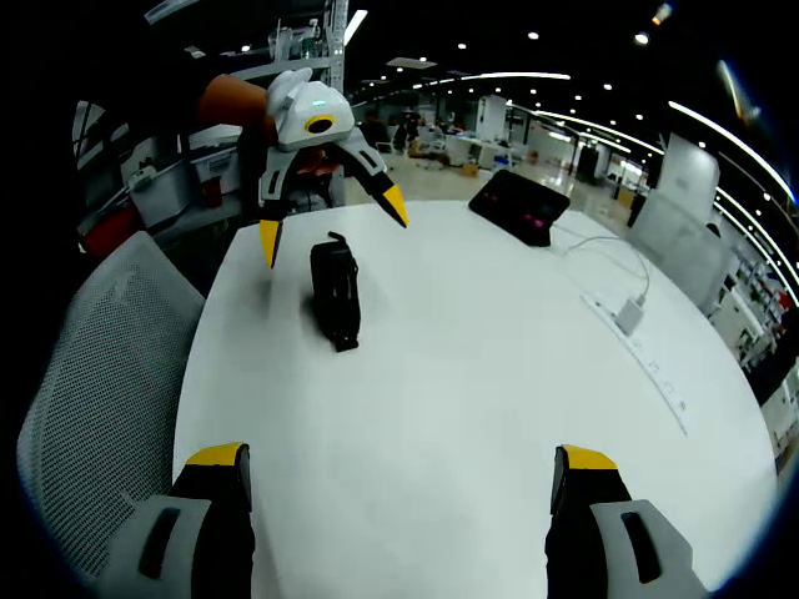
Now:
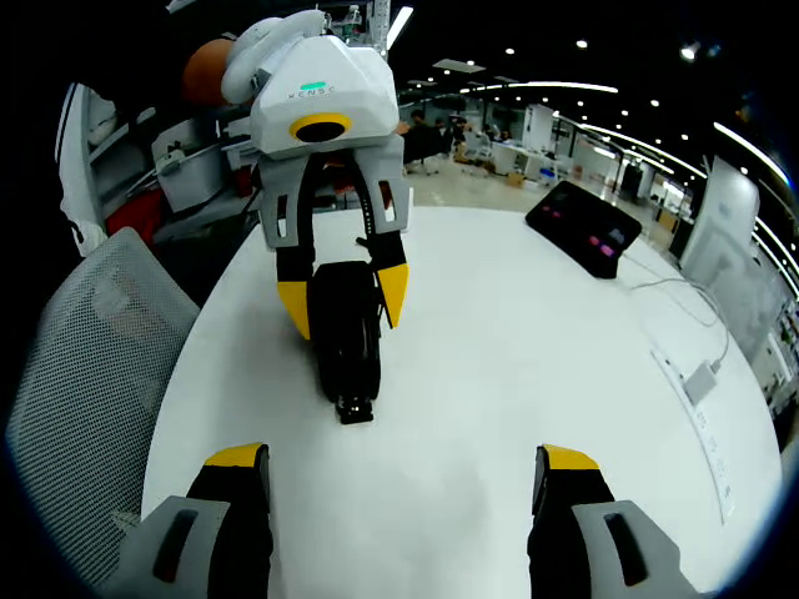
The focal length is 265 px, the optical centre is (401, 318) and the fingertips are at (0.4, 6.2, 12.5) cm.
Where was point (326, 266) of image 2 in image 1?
[318, 245]
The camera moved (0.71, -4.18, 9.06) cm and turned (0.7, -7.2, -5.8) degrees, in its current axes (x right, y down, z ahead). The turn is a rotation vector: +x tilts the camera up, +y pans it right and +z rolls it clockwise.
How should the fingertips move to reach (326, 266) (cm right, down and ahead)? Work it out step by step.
Match in image 1: (318, 245)
Lens distortion: too large to triangulate
Depth by eye: about 17.8 cm
Right of the camera: about -5.3 cm
Down from the camera: about -3.6 cm
From the fingertips = (right, down, depth) - fingertips = (-5.3, -3.6, 17.8) - (0.4, 6.2, 12.5) = (-5.7, -9.8, 5.3) cm
If I closed now, would that point be between the fingertips? no
